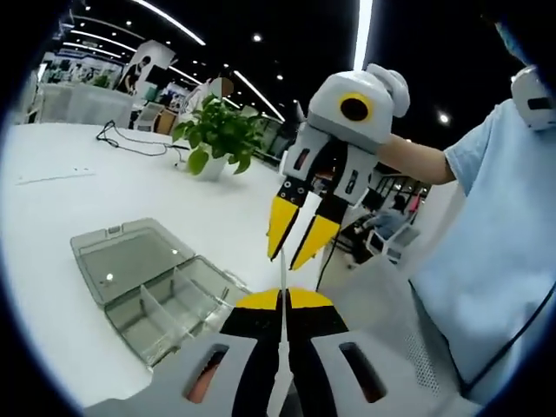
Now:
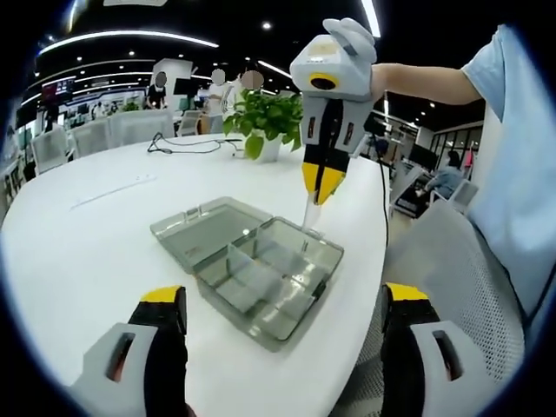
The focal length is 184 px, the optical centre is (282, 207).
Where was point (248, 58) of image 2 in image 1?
[226, 65]
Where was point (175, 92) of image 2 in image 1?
[148, 79]
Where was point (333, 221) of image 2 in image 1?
[261, 262]
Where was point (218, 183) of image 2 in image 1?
[150, 196]
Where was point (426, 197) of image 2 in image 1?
[364, 235]
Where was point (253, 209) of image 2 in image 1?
[176, 240]
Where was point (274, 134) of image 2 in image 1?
[221, 152]
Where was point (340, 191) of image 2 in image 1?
hidden
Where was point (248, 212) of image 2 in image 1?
[170, 242]
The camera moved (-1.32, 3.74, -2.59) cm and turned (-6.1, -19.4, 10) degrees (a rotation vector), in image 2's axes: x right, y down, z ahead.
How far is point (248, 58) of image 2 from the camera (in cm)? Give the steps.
In image 1: (226, 65)
Lens distortion: too large to triangulate
Estimated depth ≈ 378.3 cm
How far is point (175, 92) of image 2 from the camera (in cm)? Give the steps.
In image 1: (148, 79)
Lens distortion: too large to triangulate
Estimated depth ≈ 270.7 cm
